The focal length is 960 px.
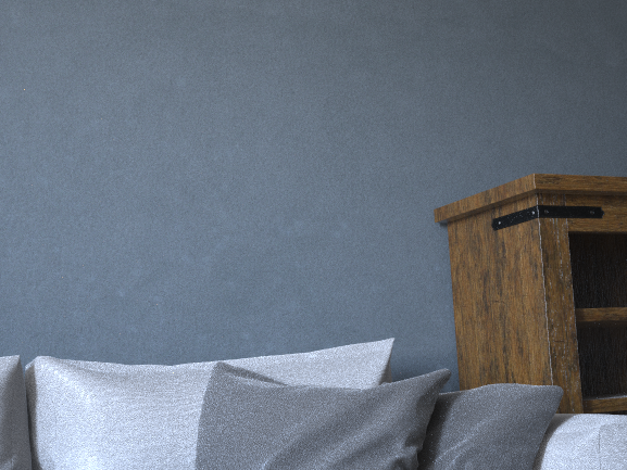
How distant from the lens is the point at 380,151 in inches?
108

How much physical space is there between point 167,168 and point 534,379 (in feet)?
3.49

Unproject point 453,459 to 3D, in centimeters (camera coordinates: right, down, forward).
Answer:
(27, 43, 184)

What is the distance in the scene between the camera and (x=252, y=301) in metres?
2.50

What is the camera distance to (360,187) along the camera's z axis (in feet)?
8.83

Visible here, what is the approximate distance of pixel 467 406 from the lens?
1.93 meters

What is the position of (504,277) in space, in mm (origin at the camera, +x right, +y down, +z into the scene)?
(496, 111, 2517)

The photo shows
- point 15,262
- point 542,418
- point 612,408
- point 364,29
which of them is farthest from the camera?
point 364,29

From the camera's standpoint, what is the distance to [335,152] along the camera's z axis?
268 centimetres

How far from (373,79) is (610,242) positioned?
2.93 ft

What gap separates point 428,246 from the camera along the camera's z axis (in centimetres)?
275

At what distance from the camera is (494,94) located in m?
2.94

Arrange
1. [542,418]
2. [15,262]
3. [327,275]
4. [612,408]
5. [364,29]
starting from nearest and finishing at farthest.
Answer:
[542,418]
[15,262]
[612,408]
[327,275]
[364,29]

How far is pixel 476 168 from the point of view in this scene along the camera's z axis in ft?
9.40

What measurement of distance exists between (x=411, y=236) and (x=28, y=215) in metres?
1.05

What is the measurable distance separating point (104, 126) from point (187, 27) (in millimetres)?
358

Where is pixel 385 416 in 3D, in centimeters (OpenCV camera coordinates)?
(14, 35, 182)

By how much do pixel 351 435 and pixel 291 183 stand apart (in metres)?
0.96

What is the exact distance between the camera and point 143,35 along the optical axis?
250 cm

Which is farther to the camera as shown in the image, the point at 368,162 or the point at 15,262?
the point at 368,162

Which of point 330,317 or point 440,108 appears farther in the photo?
point 440,108

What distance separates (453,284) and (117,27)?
1141mm

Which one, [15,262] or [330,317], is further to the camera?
[330,317]
